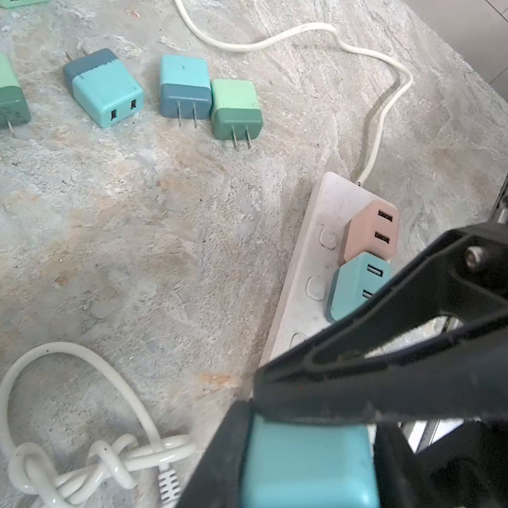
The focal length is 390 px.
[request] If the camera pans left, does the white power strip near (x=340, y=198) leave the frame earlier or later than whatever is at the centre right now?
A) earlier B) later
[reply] A) earlier
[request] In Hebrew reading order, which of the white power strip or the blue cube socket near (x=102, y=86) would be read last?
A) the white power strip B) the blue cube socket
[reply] B) the blue cube socket
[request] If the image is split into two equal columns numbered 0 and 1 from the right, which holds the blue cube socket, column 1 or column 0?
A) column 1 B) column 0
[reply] A) column 1
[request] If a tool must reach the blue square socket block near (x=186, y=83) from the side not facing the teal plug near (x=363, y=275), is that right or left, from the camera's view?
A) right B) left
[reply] B) left
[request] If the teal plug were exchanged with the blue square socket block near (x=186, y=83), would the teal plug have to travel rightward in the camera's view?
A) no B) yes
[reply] A) no
